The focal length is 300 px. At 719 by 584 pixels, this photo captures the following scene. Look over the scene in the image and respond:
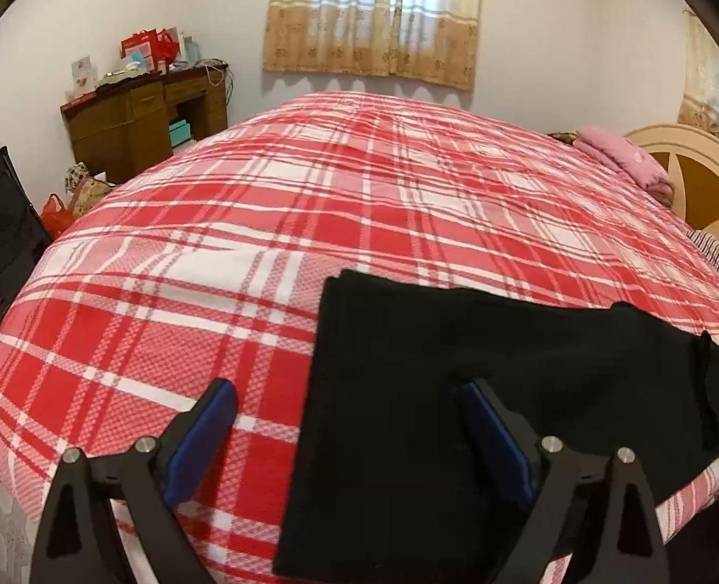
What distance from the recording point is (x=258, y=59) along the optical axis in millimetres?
1658

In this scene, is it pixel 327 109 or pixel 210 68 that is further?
pixel 210 68

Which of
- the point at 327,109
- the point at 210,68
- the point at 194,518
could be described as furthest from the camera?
the point at 210,68

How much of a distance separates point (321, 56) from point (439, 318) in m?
2.27

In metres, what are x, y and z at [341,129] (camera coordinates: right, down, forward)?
(-0.027, -0.262, 0.432)

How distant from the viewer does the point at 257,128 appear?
1.297 feet

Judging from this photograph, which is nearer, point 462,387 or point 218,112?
point 462,387

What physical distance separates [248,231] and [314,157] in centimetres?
17.9

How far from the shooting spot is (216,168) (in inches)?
10.55

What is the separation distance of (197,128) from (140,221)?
2.11m

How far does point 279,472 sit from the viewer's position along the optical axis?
9.1cm

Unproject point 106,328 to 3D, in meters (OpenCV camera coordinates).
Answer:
(-0.131, 0.018, 0.113)

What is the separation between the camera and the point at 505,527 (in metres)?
0.07

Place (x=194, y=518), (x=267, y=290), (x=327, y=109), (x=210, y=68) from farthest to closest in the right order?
(x=210, y=68) > (x=327, y=109) > (x=267, y=290) > (x=194, y=518)

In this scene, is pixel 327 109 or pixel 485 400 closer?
pixel 485 400

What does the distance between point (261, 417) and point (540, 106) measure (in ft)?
8.79

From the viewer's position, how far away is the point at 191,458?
0.07 metres

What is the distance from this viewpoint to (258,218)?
20.1 centimetres

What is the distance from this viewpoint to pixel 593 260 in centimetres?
26.4

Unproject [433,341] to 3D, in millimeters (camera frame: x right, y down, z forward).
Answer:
(32, 21, 126)

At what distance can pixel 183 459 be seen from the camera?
2.43 inches

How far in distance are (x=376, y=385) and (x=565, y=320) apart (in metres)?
0.14

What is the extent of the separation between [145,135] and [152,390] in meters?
1.65
